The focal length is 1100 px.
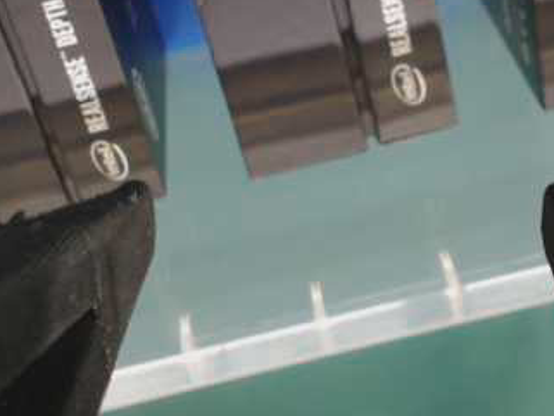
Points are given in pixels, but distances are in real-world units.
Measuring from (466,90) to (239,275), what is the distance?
9.1cm

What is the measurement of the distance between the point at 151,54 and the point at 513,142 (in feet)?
0.34

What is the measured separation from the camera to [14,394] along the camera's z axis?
0.14 metres

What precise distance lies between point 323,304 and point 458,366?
23.7cm

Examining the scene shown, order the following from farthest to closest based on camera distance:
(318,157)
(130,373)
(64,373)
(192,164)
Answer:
1. (192,164)
2. (318,157)
3. (130,373)
4. (64,373)

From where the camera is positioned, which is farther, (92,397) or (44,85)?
(44,85)

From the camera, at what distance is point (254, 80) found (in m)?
0.26

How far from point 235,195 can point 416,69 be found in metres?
0.06

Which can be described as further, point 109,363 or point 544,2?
point 544,2

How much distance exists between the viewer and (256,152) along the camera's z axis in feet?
0.89

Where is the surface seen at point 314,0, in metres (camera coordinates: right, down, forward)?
(0.009, -0.048, 0.252)

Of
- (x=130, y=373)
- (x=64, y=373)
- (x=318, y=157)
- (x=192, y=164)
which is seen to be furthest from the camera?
(x=192, y=164)

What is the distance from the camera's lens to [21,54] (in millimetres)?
255

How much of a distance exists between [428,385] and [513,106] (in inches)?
8.11

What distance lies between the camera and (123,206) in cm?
15.2

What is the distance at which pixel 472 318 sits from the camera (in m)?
0.24

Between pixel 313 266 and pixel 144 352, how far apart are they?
4.4 cm

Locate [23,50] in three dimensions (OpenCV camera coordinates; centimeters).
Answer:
(-5.8, -3.6, 25.5)

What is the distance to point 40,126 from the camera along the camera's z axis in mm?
266

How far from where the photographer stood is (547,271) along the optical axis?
0.784 ft

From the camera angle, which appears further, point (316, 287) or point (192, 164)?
point (192, 164)

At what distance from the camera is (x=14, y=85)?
0.26 meters

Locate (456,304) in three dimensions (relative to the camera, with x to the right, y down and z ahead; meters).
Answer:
(0.040, 0.021, 0.242)
